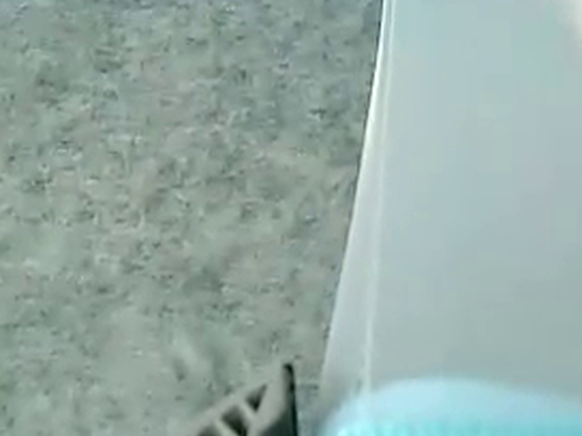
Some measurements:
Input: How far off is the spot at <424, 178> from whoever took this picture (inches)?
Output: Approximately 7.1 inches
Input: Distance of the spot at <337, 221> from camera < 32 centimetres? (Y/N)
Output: Y
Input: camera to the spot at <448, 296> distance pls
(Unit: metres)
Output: Approximately 0.166 metres
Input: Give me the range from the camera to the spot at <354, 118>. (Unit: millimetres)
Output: Approximately 203 millimetres
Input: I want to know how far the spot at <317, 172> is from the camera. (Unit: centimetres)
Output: Approximately 19.8 centimetres
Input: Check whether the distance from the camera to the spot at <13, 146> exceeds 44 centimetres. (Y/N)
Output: N
